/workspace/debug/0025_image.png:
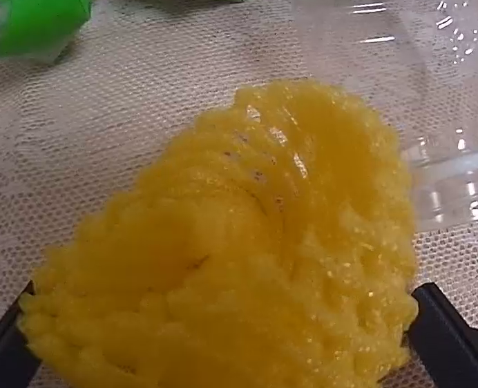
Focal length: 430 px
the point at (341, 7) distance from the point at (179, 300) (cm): 13.9
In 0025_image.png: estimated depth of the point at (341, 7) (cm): 15.7
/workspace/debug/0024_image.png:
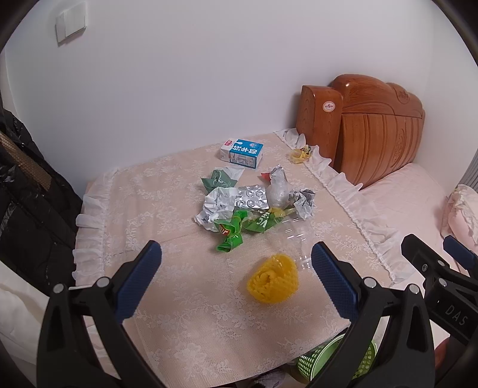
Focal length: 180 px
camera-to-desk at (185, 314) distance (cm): 24.9
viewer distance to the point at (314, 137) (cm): 53.7
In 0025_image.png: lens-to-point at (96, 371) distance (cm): 7.0
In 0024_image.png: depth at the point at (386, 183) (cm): 87.3
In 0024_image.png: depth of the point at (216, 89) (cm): 45.3
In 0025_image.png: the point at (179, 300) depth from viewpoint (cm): 6.8
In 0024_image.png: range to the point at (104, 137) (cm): 41.5
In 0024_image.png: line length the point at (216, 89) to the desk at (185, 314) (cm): 53.2
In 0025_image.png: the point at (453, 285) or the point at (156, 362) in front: point at (156, 362)
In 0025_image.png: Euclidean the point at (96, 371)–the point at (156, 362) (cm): 1.3
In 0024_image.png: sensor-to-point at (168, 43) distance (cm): 31.8
